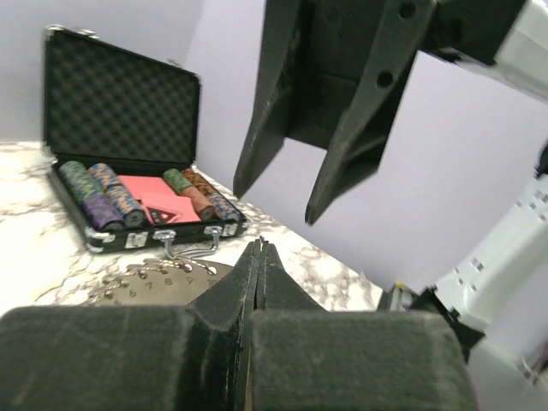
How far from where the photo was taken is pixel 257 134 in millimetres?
179

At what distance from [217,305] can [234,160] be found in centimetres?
82.3

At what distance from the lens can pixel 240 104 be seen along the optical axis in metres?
0.843

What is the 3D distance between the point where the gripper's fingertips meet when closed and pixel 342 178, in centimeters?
6.4

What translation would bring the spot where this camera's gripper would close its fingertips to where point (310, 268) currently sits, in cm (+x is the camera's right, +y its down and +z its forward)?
(7.5, 10.0, 53.1)

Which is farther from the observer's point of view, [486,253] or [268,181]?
[268,181]

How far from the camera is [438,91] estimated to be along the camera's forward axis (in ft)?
2.179

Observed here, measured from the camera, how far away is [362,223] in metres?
0.780

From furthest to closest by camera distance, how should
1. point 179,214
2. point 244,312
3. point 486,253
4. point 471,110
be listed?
point 471,110
point 179,214
point 486,253
point 244,312

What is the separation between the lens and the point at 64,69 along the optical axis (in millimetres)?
544

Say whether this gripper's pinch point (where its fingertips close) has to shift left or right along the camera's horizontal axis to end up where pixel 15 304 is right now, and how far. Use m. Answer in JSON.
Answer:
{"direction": "left", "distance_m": 0.263}

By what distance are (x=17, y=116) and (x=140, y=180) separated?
0.806ft

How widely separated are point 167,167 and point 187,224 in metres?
0.217

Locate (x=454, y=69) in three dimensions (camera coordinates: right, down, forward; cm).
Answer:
(34.6, -27.2, 64.6)

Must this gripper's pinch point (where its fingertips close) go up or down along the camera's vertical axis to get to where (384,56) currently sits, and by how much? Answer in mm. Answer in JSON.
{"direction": "up", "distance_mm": 95}

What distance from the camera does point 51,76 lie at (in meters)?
0.533

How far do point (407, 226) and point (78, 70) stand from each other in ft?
2.312

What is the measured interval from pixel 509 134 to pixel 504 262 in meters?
0.362

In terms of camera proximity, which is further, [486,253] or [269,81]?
[486,253]

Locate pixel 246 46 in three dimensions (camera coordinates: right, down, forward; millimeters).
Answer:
(-73, -393, 806)

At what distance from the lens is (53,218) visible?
1.570 feet

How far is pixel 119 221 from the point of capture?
46.6 centimetres

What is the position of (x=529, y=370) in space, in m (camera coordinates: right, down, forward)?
(0.502, 0.319, 0.659)

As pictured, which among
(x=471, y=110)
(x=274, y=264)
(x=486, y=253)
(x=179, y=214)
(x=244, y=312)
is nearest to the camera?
(x=244, y=312)

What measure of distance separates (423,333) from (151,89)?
2.387ft

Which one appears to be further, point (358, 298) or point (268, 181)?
point (268, 181)

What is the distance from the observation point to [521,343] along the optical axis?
678 mm
